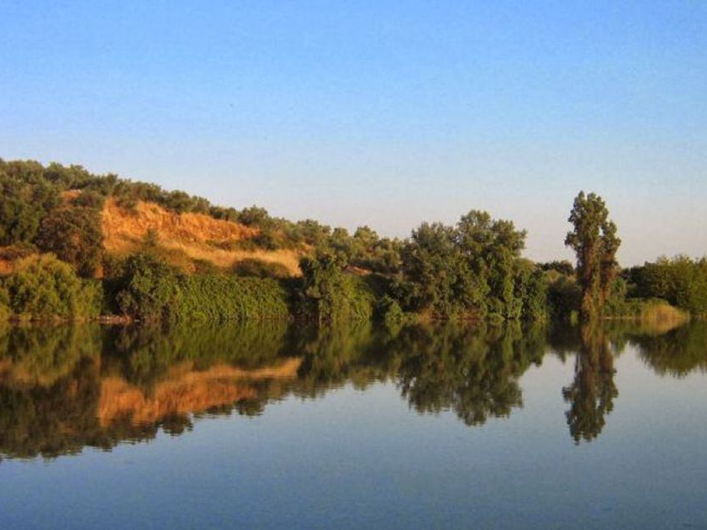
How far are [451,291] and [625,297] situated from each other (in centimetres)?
1960

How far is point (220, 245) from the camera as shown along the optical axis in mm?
58615

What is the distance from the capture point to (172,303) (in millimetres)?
45850

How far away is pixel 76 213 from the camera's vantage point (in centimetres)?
4777

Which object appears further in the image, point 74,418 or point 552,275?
point 552,275

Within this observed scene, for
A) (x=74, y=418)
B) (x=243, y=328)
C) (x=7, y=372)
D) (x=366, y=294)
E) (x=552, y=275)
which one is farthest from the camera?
(x=552, y=275)

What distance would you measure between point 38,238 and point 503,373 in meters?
30.7

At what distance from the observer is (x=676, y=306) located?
68.2 meters

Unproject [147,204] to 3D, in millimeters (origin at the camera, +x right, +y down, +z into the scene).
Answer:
(-14078, -4136, 59170)

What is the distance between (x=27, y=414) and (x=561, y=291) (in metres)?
50.6

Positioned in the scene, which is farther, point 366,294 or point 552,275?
point 552,275

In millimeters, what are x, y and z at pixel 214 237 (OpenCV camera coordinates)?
(-9612, -1921, 60071)

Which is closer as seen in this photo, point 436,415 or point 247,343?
point 436,415

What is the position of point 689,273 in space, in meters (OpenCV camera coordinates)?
(26.07, 0.65, 67.97)

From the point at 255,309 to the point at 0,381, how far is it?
28792mm

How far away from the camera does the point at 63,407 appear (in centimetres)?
1782

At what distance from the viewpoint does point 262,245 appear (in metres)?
60.5

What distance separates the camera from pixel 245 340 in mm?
35637

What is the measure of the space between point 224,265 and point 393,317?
441 inches

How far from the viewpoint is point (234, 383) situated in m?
22.3

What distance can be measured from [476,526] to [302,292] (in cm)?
4060

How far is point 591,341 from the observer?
40194mm

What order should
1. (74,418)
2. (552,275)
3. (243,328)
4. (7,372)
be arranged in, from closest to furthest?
(74,418), (7,372), (243,328), (552,275)
